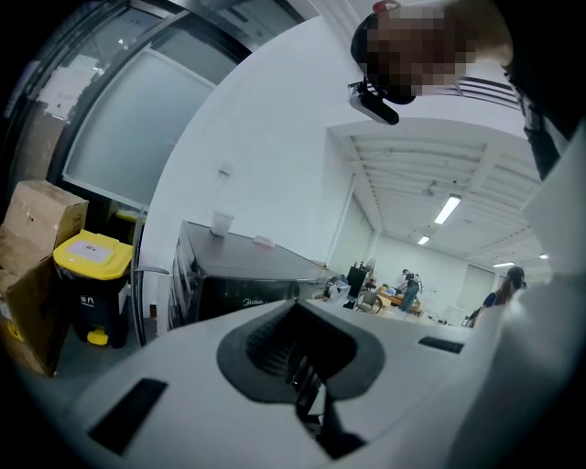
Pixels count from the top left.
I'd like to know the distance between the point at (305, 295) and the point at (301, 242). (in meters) 1.26 meters
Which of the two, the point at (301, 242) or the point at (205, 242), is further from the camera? The point at (301, 242)
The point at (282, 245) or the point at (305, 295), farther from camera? The point at (282, 245)
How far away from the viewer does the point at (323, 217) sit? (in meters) 1.85 meters
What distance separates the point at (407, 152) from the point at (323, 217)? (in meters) 1.49 meters
